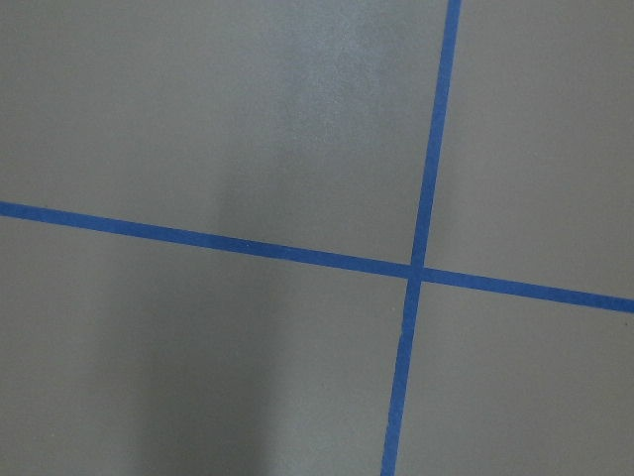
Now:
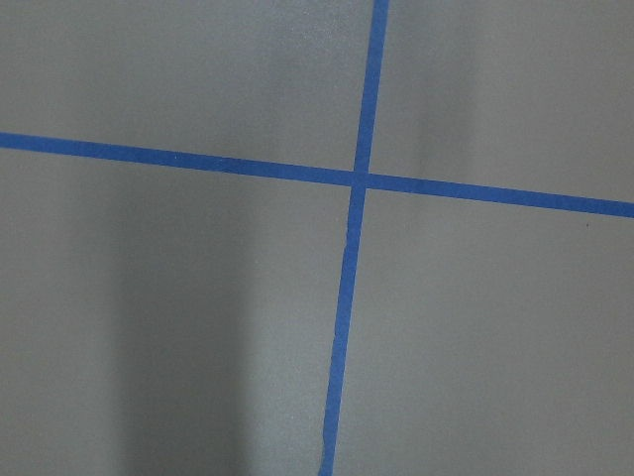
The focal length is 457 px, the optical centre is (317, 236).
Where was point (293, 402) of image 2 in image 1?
out of view
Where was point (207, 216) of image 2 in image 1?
[271, 300]
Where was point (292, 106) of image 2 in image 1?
[356, 203]
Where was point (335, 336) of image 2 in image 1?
[388, 425]
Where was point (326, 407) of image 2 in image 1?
out of view
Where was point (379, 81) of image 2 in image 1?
[435, 185]
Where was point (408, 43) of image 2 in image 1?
[462, 153]
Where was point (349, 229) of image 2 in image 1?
[404, 319]
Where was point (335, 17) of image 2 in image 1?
[397, 128]
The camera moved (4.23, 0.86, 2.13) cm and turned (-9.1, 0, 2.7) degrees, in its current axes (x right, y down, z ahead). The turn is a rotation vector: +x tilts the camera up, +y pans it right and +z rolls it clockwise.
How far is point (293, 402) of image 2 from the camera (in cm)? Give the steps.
Same point in image 1: out of view, so can't triangulate
Depth by eye ≈ 31.9 cm
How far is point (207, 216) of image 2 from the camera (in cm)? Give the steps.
Same point in image 1: (271, 300)
Lens distortion: small
Corrected for the turn = (271, 300) rotated by (9.1, 0, -2.7) degrees = (273, 229)
Disparity in x = 273 − 207 = 66 px
Pixels from centre = 273 − 317 = -44 px
Depth = (focal length × move right − pixels from centre × move ahead) ÷ disparity = (457 × 4.23 − (-44) × 2.13) ÷ 66 = (1933.11 − (-93.72)) ÷ 66 = 2026.83 ÷ 66 = 30.7 cm
